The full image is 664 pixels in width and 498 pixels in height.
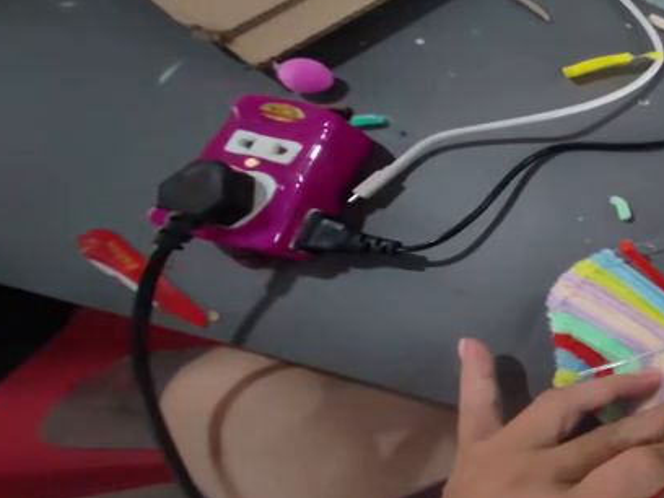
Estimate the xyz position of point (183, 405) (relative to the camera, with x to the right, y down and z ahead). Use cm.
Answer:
(-6.9, 10.8, 36.6)

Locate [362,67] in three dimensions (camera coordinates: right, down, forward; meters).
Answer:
(0.016, -0.136, 0.369)

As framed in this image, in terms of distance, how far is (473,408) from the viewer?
236mm

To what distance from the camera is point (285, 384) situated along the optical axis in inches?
13.60

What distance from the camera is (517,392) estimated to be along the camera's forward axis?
0.859 feet

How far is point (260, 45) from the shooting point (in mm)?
380

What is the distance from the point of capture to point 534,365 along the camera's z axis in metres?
0.257

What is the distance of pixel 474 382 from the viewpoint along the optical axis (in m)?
0.243

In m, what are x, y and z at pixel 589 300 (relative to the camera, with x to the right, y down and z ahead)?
(0.101, 0.029, 0.244)

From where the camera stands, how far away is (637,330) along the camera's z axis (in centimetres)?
22.9

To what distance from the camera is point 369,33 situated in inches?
14.80

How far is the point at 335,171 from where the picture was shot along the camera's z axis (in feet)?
1.086
